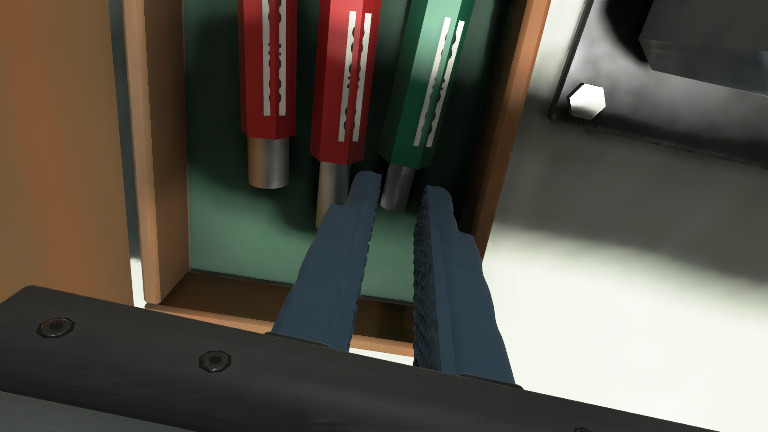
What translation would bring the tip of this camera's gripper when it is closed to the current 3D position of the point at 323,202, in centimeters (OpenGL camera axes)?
(-3.4, 0.1, -0.2)

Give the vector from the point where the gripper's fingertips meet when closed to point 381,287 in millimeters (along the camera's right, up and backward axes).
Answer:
(-8, -43, -37)

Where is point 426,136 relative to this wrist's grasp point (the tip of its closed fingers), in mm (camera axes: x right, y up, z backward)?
(11, 27, 17)

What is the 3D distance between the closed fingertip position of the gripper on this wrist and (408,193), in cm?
0.7

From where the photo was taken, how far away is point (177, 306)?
21.9 cm

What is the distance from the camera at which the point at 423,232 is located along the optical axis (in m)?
0.171

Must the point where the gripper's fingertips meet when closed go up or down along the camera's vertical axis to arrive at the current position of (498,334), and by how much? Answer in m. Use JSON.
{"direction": "down", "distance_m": 0.034}

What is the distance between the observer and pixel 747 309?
0.813ft

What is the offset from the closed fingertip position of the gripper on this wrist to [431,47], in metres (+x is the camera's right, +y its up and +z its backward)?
(0.012, 0.059, 0.031)

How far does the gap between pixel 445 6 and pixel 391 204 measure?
8.4 cm

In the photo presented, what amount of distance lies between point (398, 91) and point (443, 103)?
0.019 metres

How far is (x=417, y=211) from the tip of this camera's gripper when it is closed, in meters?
0.021

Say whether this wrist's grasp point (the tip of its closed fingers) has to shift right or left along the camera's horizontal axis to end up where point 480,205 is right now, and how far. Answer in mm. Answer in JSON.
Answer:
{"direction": "right", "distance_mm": 33}

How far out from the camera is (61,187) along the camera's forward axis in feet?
0.523

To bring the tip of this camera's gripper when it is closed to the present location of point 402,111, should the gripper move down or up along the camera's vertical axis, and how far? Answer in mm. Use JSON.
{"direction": "up", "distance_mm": 37}

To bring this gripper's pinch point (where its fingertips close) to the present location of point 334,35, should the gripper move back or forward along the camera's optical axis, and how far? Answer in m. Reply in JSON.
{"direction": "back", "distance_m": 0.030}

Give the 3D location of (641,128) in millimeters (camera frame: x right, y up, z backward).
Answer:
(115, 39, -208)

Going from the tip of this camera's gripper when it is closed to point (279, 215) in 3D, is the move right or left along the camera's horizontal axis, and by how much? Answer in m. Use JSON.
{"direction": "left", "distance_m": 0.059}

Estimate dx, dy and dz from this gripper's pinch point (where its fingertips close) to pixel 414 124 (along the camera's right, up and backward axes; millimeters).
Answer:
(6, 32, 19)
